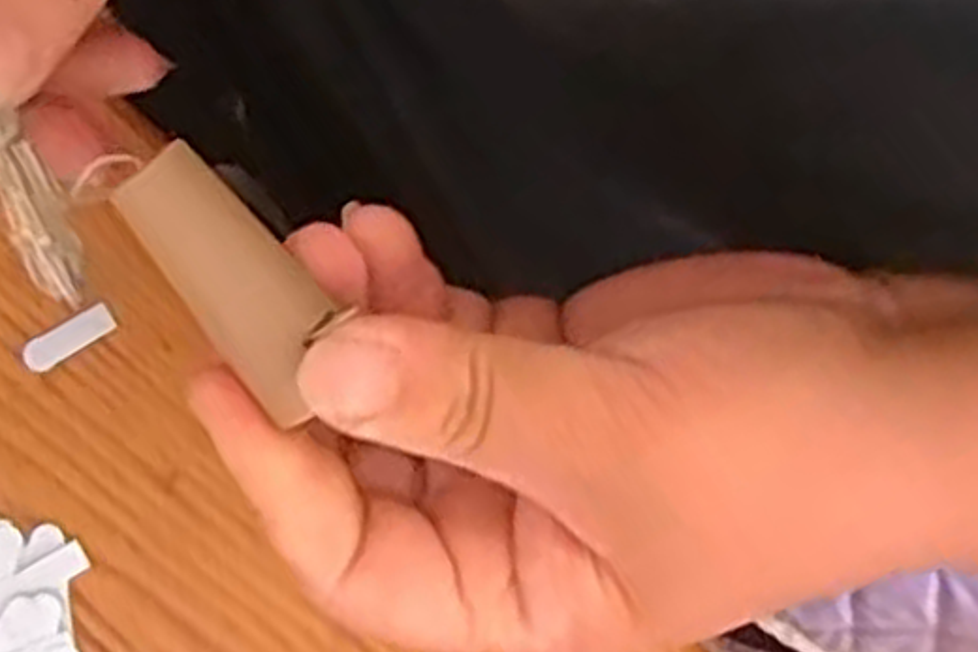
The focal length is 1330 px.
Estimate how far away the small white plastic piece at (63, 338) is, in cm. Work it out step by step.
Edges: (25, 366), (112, 313)
Physical span ≈ 2.4 cm
Span in the image = √((112 − 25)² + (366 − 313)²) = 102 px
Distance from the camera = focal length × physical span ÷ span in the image = 1330 × 2.4 ÷ 102 = 31.3 cm
